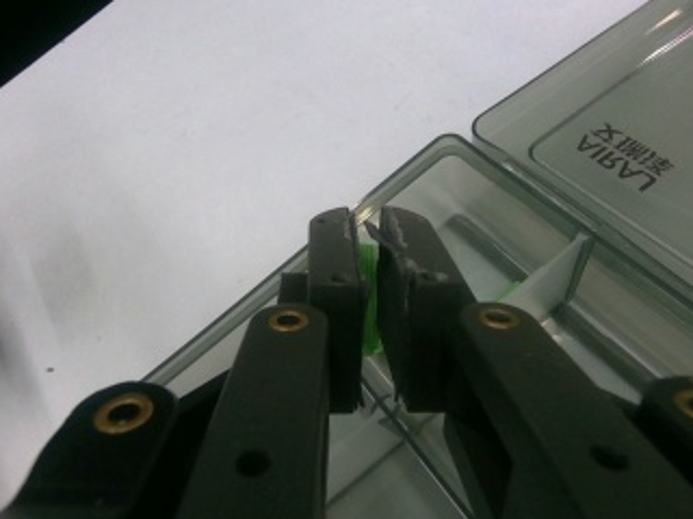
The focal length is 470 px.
The range from the camera to the spot at pixel x=574, y=150 is 16.4 centimetres.
The estimated distance from the spot at pixel x=574, y=150 to the spot at pixel x=165, y=55 is 22.7 centimetres.
When the spot at pixel x=165, y=55 and the spot at pixel x=96, y=353 are compared by distance to the camera, the closer is the spot at pixel x=96, y=353.
Of the spot at pixel x=429, y=494 and the spot at pixel x=286, y=171, the camera is closer to the spot at pixel x=429, y=494.
The distance of the spot at pixel x=429, y=494 from the spot at pixel x=286, y=171 is about 13.5 centimetres.
The spot at pixel x=83, y=204 has a depth from the camera of 23.2 centimetres.
The image puts the spot at pixel x=161, y=85 at a depth of 25.8 centimetres.
